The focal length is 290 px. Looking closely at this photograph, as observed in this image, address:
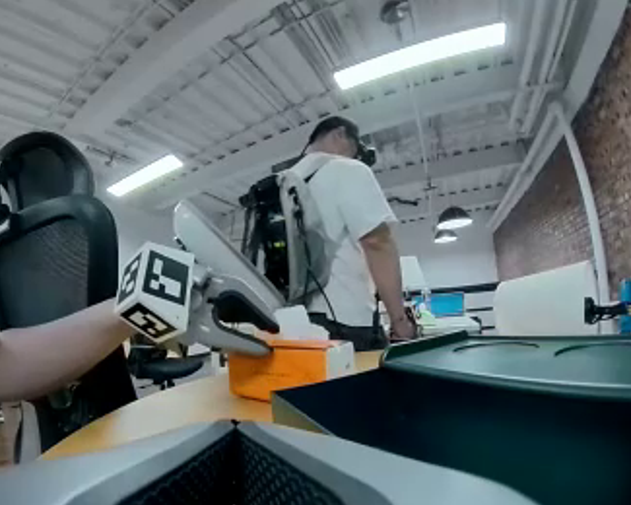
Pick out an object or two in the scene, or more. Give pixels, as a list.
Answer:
- box wall [536, 414]

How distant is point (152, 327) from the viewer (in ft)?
0.760

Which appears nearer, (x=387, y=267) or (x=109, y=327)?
(x=109, y=327)

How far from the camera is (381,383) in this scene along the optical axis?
26.3 centimetres

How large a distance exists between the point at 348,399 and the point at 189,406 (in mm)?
232

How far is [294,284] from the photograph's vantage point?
872 mm

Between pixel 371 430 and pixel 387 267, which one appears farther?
pixel 387 267

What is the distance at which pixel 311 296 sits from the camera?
0.901 metres

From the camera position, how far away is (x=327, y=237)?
36.49 inches

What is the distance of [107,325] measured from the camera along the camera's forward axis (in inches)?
9.71

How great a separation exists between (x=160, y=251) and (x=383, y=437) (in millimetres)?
281

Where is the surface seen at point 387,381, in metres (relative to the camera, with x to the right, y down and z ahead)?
(0.072, 0.120, 0.266)

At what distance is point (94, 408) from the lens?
32.9 centimetres

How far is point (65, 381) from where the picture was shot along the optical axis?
0.743ft

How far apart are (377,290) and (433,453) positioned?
2.203 feet

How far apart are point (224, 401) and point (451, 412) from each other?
29.1 cm

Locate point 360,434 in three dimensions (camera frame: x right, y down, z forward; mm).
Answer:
(48, 165, 246)
